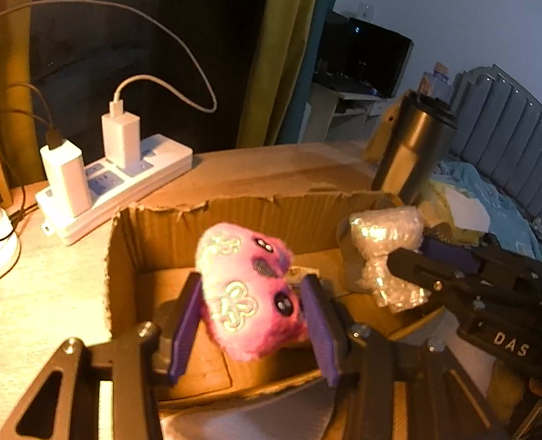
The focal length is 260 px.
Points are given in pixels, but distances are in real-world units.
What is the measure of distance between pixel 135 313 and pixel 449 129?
38.4cm

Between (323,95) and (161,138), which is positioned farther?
(323,95)

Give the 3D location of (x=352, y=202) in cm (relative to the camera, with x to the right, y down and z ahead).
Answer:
(7.7, -1.6, 23.7)

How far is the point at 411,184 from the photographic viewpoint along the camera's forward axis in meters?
0.323

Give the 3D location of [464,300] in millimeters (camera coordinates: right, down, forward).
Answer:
(100, 41, 102)

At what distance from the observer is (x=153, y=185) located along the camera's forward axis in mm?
266

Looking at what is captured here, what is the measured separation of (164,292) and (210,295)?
0.334 ft

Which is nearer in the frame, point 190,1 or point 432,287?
point 432,287

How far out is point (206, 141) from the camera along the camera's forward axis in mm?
859

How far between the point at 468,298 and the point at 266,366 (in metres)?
0.136

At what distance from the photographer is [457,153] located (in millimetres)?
1581

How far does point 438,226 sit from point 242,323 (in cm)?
20.5

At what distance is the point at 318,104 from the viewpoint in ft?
3.423

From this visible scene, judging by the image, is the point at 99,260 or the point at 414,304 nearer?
the point at 414,304

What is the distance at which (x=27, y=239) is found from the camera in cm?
17.2

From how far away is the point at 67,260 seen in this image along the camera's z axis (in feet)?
0.583

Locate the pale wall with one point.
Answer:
[487,26]

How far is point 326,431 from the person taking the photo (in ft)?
0.444
